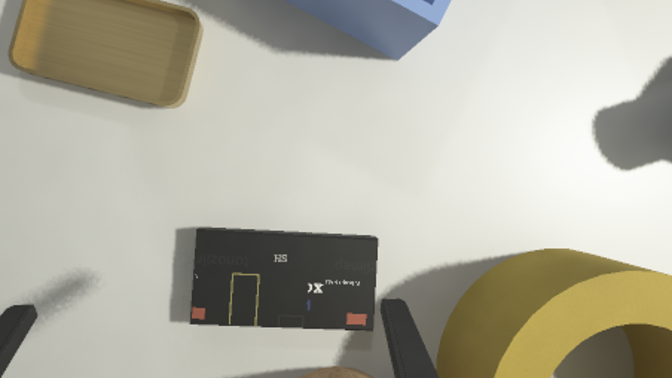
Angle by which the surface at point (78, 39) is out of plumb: 90 deg
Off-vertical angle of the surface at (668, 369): 0 deg
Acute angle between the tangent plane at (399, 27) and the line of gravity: 0 deg
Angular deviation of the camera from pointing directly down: 8 deg
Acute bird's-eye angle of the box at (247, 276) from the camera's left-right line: 4 deg
